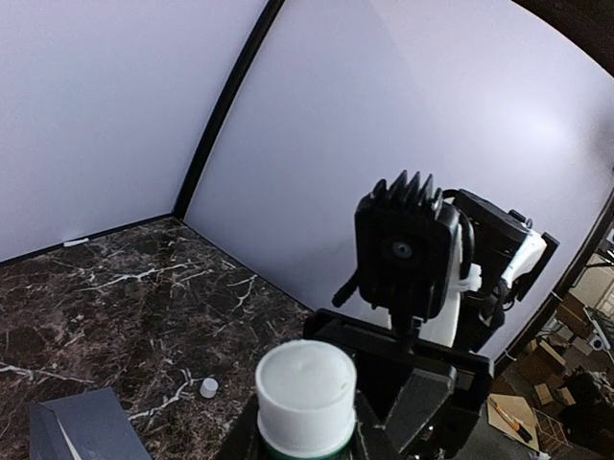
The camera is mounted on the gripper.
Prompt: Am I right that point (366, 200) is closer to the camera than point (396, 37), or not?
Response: yes

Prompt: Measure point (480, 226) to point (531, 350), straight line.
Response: About 397.2 centimeters, straight-line.

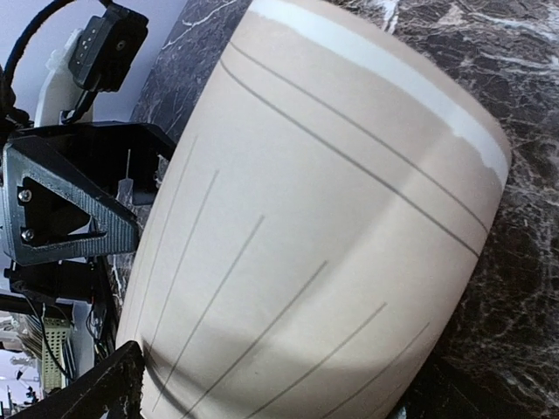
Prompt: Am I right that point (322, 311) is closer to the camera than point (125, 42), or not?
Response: yes

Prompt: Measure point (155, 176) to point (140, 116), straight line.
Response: About 27.6 centimeters, straight-line.

